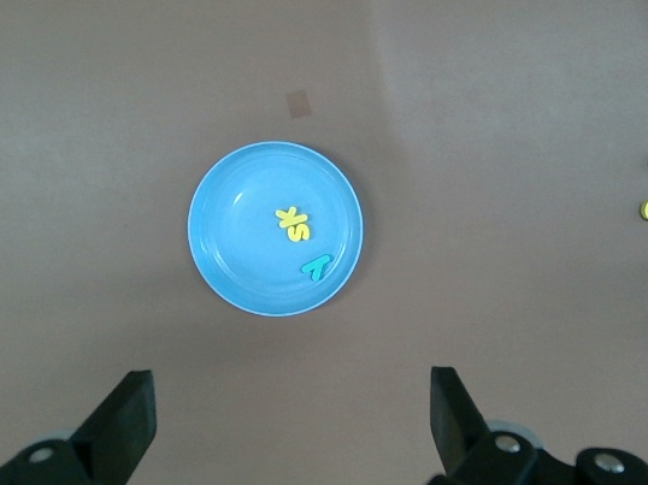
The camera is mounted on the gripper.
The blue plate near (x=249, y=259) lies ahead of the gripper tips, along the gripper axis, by 38.1 cm.
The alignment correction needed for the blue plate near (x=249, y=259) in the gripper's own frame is 7.7 cm to the left and 3.9 cm down.
